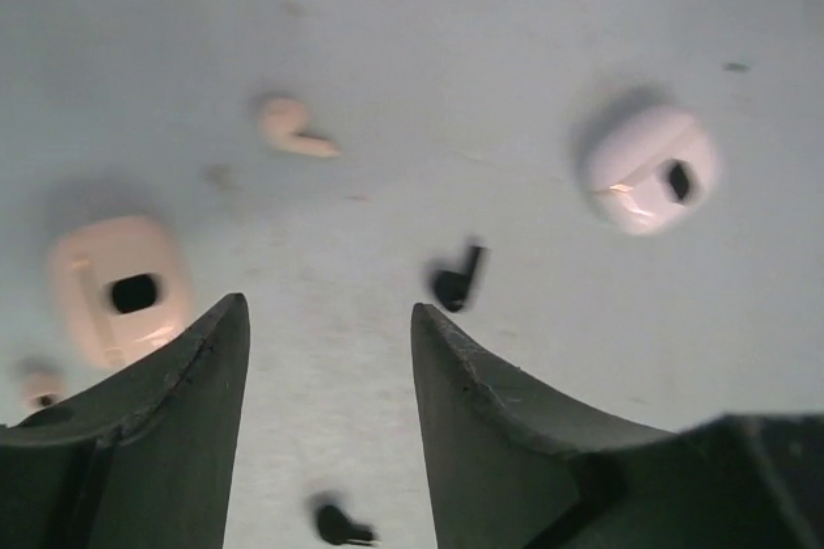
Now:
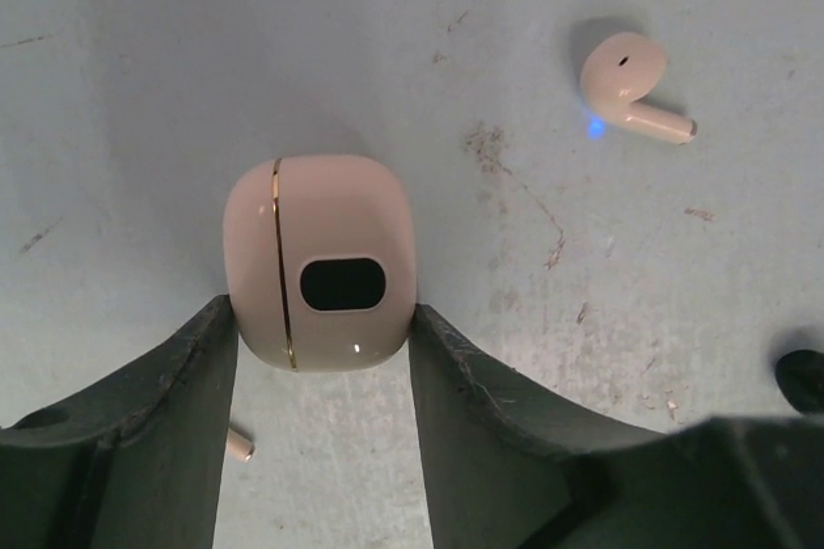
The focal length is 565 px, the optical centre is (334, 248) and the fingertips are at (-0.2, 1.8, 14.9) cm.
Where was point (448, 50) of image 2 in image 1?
[180, 121]
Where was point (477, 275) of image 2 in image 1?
[229, 260]
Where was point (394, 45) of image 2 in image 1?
[145, 122]
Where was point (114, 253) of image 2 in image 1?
out of view
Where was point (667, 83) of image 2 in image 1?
[315, 124]
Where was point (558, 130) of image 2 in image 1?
[258, 159]
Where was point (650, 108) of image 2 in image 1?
[306, 138]
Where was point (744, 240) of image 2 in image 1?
[388, 210]
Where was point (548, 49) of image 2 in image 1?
[239, 113]
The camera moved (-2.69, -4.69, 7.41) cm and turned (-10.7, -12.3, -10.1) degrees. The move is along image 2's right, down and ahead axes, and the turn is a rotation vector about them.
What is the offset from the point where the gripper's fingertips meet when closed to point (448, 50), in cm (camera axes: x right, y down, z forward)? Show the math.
In image 1: (180, 121)
Lens distortion: small
Without the rotation = (180, 121) rotated by (10.7, 12.3, 10.1) degrees = (334, -6)
Shift in x = 334 - 448 = -114 px
Pixels from centre = 334 - 334 = 0 px
Depth = (focal length * move right - pixels from centre * move ahead) / shift = (565 * (-2.69) - 0 * 7.41) / (-114) = (-1519.85 - 0) / (-114) = -1519.85 / (-114) = 13.3 cm
Right of the camera = (x - centre x) * depth / focal length = (448 - 334) * 13.3 / 565 = 2.7 cm
Down from the camera = (y - centre y) * depth / focal length = (50 - 248) * 13.3 / 565 = -4.7 cm
From the fingertips = (right, down, depth) - fingertips = (2.7, -4.7, 13.3) - (-0.2, 1.8, 14.9) = (2.9, -6.5, -1.6) cm
Would closing now pinch that exact spot? no
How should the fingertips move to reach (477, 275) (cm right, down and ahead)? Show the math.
In image 1: (229, 260)
Lens distortion: small
Without the rotation = (229, 260) rotated by (10.7, 12.3, 10.1) degrees = (359, 146)
Shift in y = 146 - 275 = -129 px
Pixels from centre = 146 - 248 = -102 px
Depth = (focal length * move down - pixels from centre * move ahead) / shift = (565 * (-4.69) - (-102) * 7.41) / (-129) = (-2649.85 - (-755.82)) / (-129) = -1894.03 / (-129) = 14.7 cm
Right of the camera = (x - centre x) * depth / focal length = (477 - 334) * 14.7 / 565 = 3.7 cm
Down from the camera = (y - centre y) * depth / focal length = (275 - 248) * 14.7 / 565 = 0.7 cm
From the fingertips = (right, down, depth) - fingertips = (3.7, 0.7, 14.7) - (-0.2, 1.8, 14.9) = (3.9, -1.1, -0.2) cm
Would closing now pinch that exact spot? maybe
